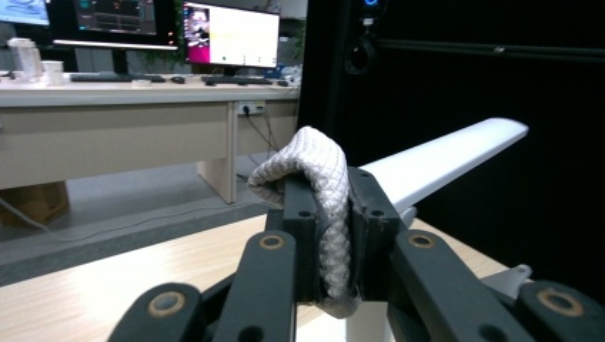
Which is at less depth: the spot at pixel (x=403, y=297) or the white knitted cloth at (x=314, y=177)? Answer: The spot at pixel (x=403, y=297).
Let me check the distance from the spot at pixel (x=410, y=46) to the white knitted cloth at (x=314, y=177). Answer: 1.47 meters.
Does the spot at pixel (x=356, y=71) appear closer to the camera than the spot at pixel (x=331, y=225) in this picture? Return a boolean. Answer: False
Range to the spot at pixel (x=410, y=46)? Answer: 1.37 meters.
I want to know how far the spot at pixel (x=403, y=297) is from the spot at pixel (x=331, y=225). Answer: 0.03 meters.
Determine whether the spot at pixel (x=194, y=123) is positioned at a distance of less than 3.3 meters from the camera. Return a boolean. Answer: True
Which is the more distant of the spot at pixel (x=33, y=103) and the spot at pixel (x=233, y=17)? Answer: The spot at pixel (x=233, y=17).
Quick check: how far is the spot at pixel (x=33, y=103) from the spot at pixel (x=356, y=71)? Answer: 1.41 meters.
